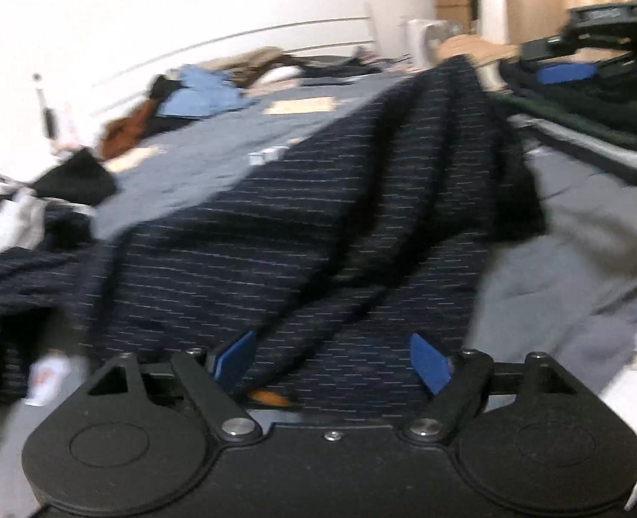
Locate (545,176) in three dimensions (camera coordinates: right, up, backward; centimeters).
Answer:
(32.8, 12.1, -36.7)

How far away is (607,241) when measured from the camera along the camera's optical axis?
0.804 feet

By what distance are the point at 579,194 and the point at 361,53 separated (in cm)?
166.2

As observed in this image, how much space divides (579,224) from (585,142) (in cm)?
26.9

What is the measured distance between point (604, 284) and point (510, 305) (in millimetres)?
112

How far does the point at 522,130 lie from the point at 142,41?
1791 mm

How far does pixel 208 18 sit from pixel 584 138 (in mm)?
1766

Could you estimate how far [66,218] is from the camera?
328 mm

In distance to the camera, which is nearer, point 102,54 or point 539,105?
point 539,105

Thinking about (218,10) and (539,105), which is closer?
(539,105)

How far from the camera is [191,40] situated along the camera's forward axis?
132.0 centimetres

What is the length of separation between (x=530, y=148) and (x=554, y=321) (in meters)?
0.401

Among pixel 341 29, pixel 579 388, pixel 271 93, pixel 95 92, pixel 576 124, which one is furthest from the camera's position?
pixel 341 29

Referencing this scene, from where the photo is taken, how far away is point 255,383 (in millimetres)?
175

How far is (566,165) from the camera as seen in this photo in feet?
1.275

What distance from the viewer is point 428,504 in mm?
38

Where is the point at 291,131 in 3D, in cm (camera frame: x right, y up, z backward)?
(-5.8, 26.9, -63.8)

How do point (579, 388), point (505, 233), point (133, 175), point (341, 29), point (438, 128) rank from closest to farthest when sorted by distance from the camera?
point (579, 388)
point (438, 128)
point (505, 233)
point (133, 175)
point (341, 29)

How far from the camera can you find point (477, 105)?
194 mm

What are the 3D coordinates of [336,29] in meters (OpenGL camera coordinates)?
(0.085, 1.340, -1.518)

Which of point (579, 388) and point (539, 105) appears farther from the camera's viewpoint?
point (539, 105)

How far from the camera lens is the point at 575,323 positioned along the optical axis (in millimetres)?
184

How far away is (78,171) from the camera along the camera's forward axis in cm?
48.8
